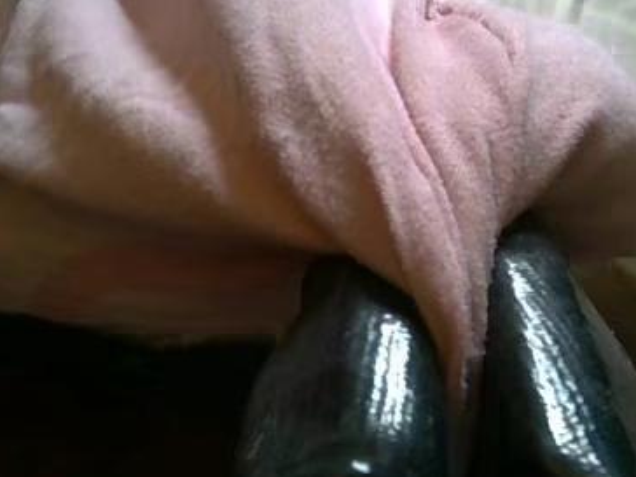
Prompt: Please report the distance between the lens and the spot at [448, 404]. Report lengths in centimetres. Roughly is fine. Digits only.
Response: 6

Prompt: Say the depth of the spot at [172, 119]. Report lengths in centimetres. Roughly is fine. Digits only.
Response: 9

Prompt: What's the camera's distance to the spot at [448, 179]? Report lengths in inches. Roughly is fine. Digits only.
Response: 3

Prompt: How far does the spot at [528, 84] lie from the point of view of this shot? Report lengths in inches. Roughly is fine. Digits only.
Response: 3

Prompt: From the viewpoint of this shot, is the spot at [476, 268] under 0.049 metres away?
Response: No.

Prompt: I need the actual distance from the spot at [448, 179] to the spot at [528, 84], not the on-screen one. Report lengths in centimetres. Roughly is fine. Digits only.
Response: 2

